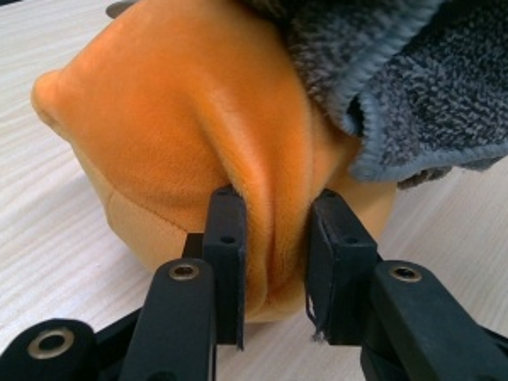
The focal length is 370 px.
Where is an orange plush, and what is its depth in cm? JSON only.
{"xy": [182, 111], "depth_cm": 9.8}
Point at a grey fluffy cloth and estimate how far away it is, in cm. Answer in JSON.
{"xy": [447, 92], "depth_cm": 10.9}
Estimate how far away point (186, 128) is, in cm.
9.8
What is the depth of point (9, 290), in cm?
16.9
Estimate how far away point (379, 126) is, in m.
0.103
